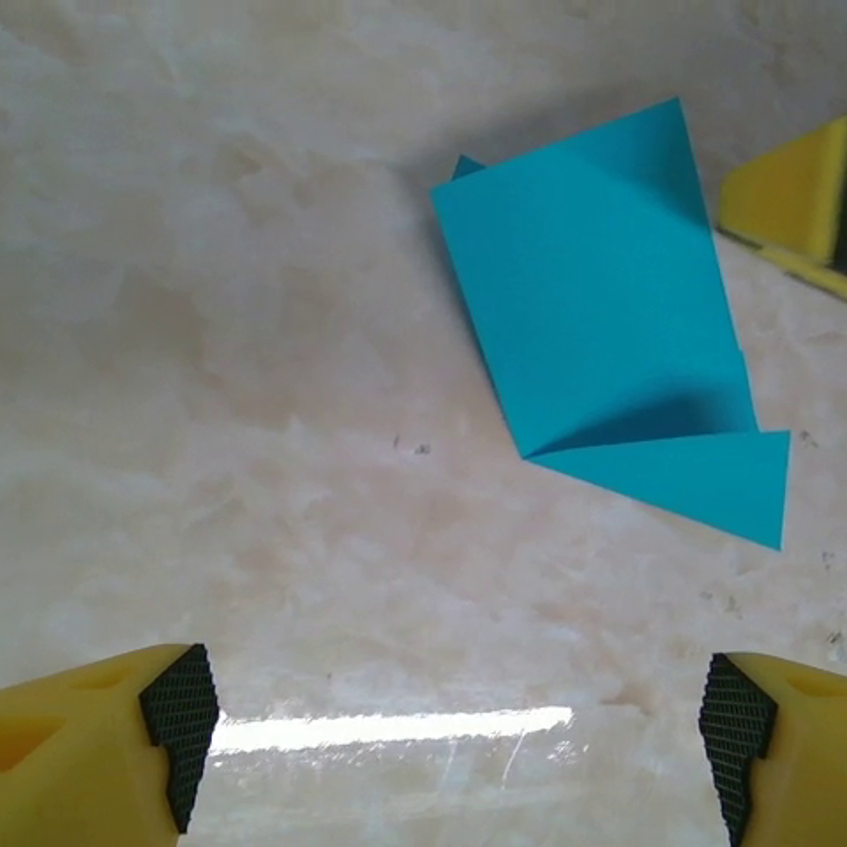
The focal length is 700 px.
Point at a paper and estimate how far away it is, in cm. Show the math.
Position in the image: (607, 318)
Edge pixels: (552, 144), (671, 510)
Apparent size = √((671 − 552)² + (510 − 144)²) = 385 px
Real size ≈ 14.3 cm
Distance = focal length × real size / apparent size = 700 × 14.3 / 385 = 26.0 cm
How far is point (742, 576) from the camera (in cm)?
29.2
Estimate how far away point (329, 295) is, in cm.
22.9
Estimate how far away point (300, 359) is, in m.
0.226
